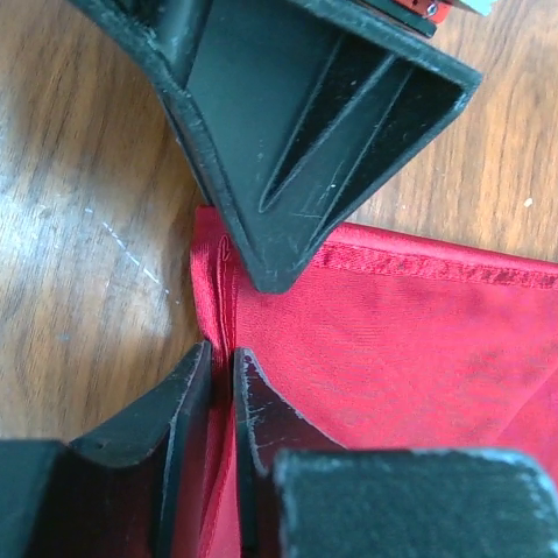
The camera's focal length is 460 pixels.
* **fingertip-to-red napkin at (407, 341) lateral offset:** Right 8 cm
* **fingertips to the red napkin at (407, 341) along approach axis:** 3 cm
